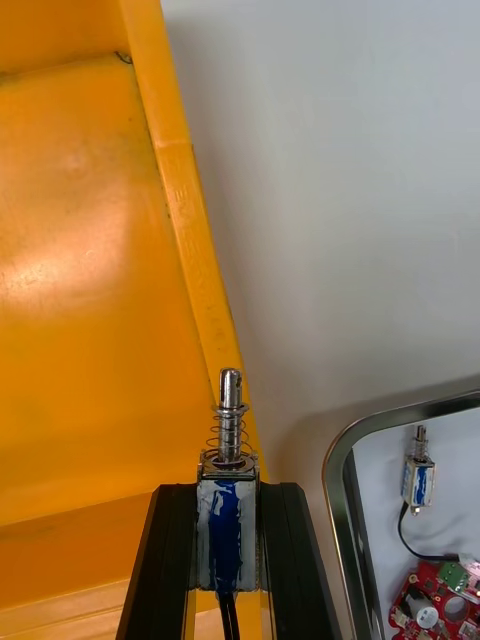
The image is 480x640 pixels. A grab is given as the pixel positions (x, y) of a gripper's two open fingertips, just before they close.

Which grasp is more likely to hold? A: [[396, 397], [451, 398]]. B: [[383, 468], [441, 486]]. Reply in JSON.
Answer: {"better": "B", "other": "misses"}

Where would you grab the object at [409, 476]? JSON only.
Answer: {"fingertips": [[388, 466], [441, 467]]}

